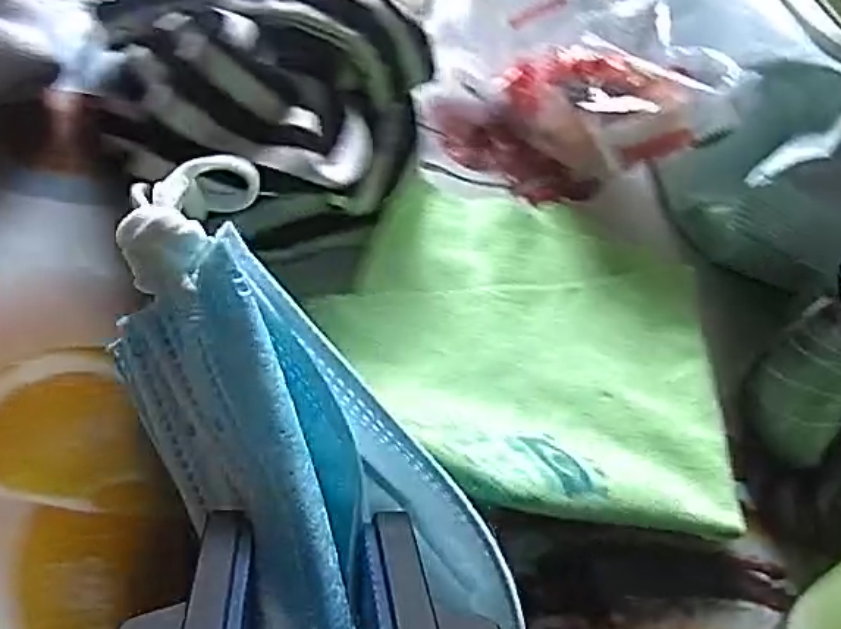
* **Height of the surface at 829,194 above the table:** 4.4 cm
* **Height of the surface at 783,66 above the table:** 5.6 cm
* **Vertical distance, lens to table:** 14.0 cm
